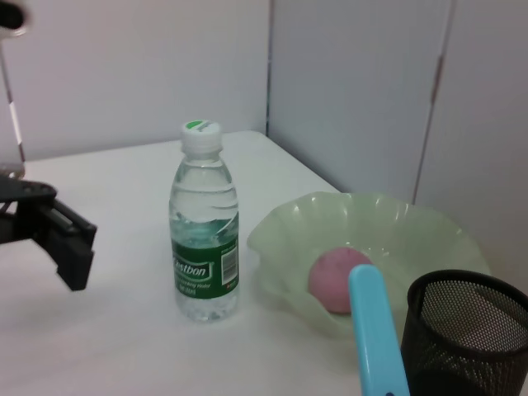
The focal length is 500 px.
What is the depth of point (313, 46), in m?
0.712
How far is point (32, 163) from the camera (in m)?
0.743
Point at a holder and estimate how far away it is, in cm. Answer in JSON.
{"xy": [466, 329], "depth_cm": 36.2}
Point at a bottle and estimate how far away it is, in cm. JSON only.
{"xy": [205, 227], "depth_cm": 40.8}
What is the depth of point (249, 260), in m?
0.542
